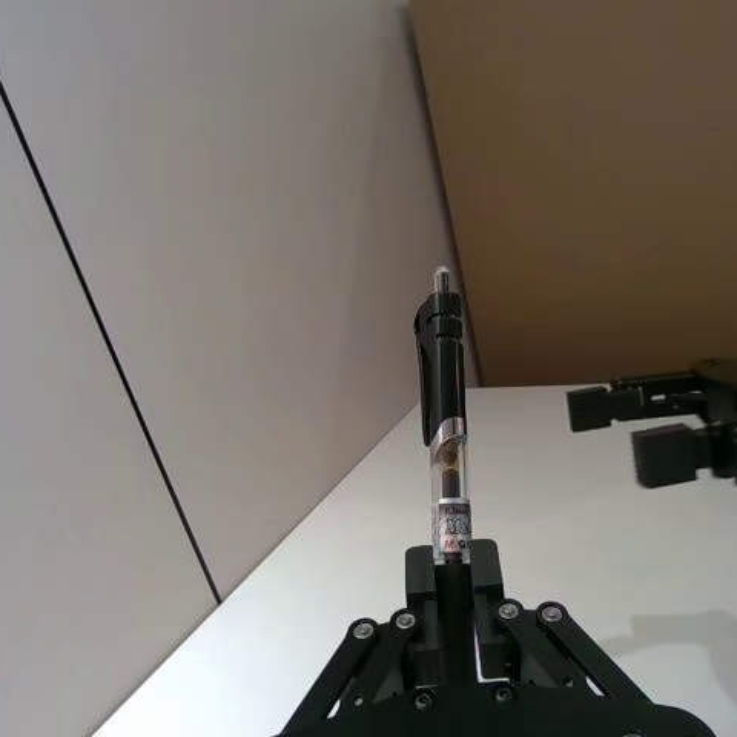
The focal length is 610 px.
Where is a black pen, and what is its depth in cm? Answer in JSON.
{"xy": [441, 313], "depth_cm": 19.7}
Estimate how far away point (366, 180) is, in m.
0.725
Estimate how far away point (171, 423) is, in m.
0.475
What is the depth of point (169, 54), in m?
0.480
